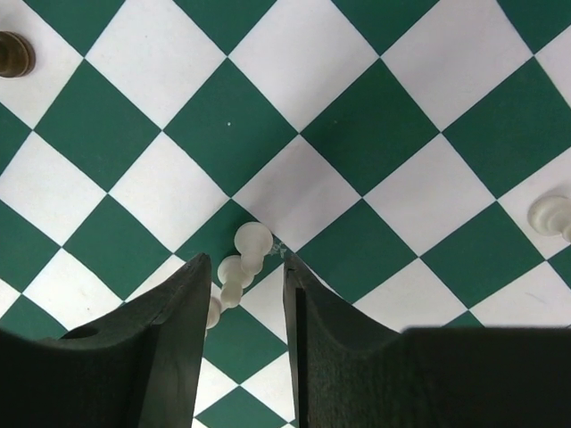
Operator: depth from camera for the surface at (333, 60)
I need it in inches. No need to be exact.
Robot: 5 in
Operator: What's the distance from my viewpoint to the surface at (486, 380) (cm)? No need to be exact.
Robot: 3 cm
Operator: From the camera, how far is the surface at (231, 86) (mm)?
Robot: 137 mm
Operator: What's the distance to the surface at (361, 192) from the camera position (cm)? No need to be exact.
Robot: 15 cm
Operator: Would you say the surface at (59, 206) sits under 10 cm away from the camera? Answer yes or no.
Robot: no
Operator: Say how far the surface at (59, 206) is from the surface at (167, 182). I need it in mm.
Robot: 50 mm
